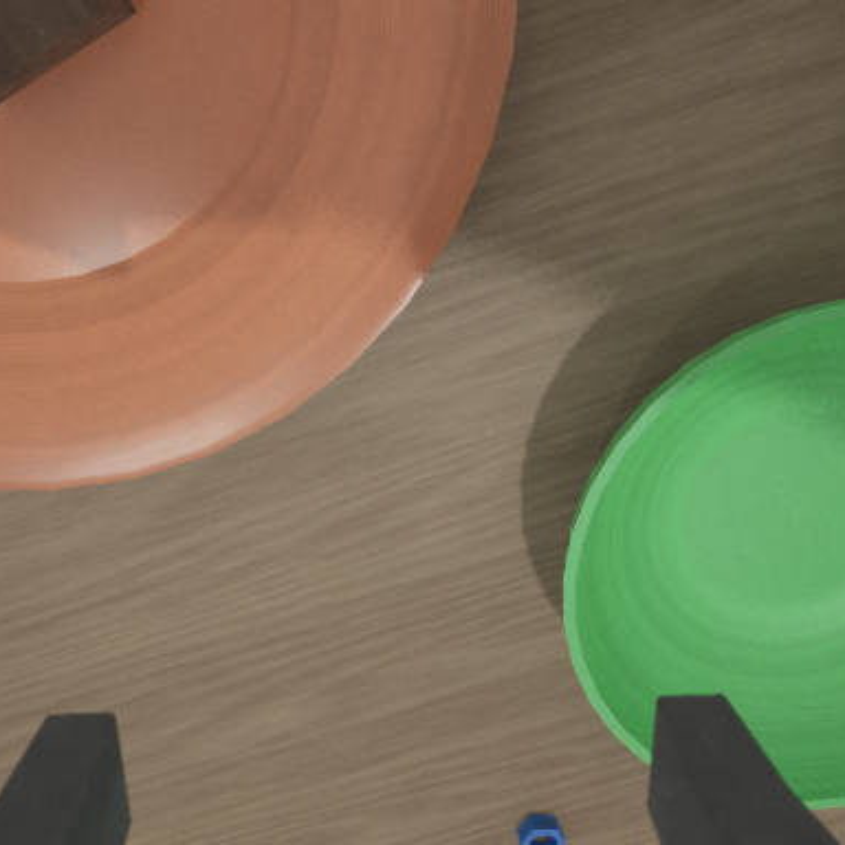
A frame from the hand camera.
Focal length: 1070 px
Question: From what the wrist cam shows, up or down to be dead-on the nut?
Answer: down

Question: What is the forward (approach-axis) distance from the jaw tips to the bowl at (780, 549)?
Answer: 15.5cm

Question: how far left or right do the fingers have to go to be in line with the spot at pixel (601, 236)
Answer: 5.7cm right

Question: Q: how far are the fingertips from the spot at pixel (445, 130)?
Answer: 15.5cm

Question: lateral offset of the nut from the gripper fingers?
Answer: 5.0cm right

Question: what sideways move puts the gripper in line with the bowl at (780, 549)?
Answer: 11.2cm right

